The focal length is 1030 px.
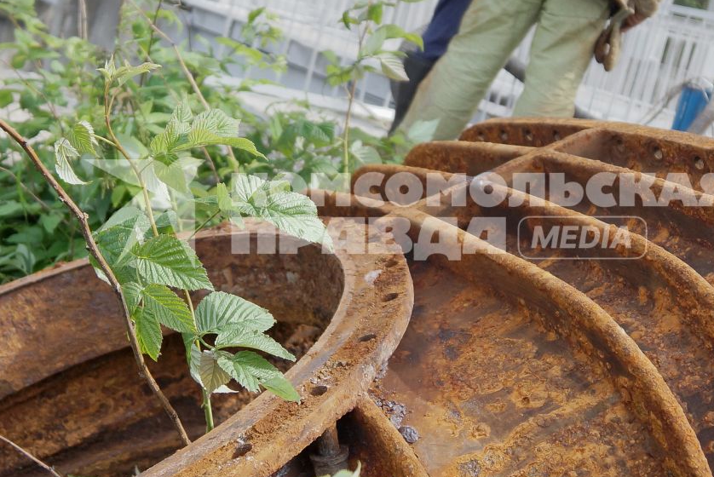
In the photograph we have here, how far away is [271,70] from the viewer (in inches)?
146

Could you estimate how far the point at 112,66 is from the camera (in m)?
2.07

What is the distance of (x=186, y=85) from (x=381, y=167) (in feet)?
3.58

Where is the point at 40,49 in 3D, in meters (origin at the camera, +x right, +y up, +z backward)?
(-1.11, 0.67, -3.69)

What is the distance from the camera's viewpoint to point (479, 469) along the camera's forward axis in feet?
5.00

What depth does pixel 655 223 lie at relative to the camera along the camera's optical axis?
2043 mm

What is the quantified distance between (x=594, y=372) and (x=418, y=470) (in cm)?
40

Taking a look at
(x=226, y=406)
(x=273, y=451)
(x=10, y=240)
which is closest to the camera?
(x=273, y=451)

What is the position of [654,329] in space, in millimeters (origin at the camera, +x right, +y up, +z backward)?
(515, -156, -1768)

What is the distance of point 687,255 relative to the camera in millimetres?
1965

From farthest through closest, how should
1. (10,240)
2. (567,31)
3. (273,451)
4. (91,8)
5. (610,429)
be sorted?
1. (91,8)
2. (567,31)
3. (10,240)
4. (610,429)
5. (273,451)

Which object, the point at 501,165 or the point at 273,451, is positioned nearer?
the point at 273,451

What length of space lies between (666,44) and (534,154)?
8952mm

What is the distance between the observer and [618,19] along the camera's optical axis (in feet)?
13.6

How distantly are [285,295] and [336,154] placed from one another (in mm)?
1322

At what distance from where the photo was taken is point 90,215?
3.02 metres

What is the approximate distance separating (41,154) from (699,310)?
2135 millimetres

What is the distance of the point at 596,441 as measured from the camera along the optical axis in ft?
5.21

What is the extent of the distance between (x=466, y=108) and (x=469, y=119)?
23 cm

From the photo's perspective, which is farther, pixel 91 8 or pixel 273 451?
pixel 91 8

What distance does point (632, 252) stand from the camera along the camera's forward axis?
1.83 m

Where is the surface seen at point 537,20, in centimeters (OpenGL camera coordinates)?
(74, 89, -418)

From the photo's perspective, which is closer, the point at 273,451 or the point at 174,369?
the point at 273,451
